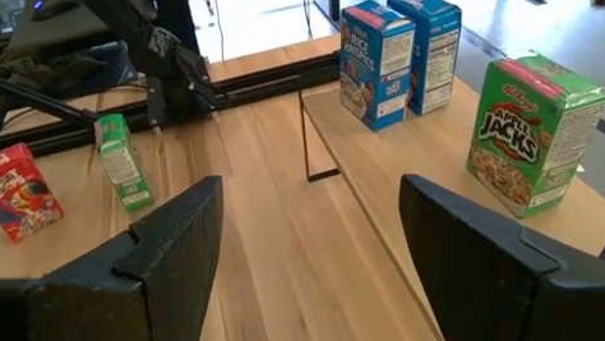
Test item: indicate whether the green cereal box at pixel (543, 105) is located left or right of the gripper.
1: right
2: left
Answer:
1
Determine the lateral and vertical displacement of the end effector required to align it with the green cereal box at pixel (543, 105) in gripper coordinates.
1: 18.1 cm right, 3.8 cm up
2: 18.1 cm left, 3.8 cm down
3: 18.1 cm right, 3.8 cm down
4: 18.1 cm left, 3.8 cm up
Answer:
3
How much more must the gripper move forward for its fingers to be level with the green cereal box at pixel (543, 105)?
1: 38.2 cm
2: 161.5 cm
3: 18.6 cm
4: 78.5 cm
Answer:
3
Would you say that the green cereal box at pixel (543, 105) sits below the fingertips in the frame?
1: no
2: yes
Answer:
1
